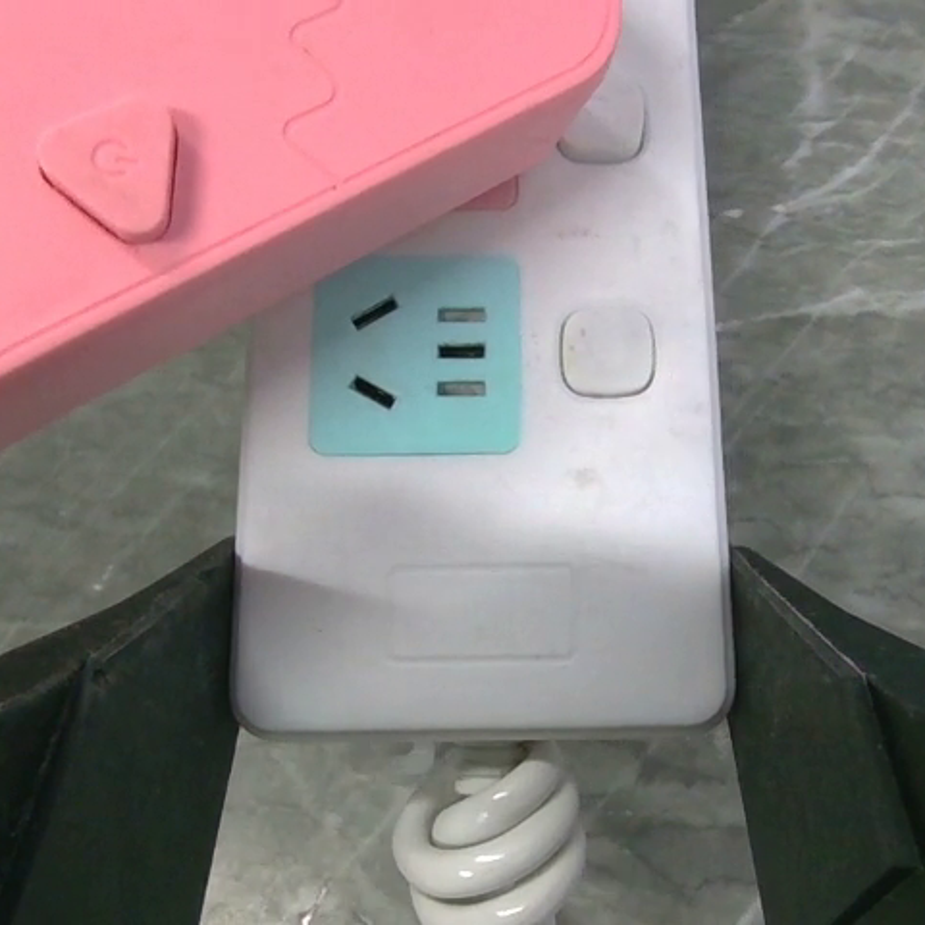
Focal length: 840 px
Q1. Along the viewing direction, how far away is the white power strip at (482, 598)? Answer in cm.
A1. Approximately 12.6 centimeters

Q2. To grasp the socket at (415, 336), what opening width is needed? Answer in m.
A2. Approximately 0.033 meters

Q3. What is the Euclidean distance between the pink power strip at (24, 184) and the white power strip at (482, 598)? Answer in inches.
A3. Approximately 3.1 inches

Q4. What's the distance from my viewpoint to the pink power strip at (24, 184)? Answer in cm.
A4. Approximately 9.0 centimeters

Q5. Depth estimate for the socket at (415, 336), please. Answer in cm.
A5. Approximately 13.2 centimeters

